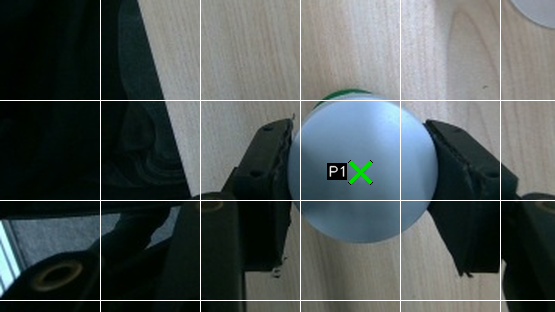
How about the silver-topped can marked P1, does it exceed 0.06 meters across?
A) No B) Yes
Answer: A
